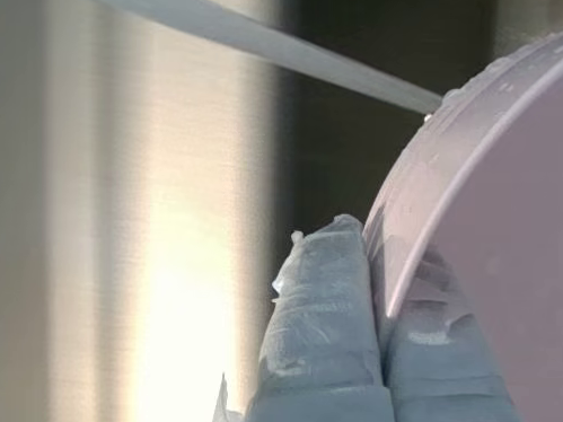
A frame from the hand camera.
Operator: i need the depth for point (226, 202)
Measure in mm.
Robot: Approximately 447 millimeters.
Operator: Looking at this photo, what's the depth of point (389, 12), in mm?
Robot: Depth: 474 millimeters.
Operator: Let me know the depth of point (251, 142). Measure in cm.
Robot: Roughly 43.3 centimeters.
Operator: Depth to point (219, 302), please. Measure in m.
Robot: 0.457 meters or so.
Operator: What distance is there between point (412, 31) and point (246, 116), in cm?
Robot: Straight line: 13.4 centimeters.
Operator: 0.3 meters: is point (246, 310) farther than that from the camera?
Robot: yes
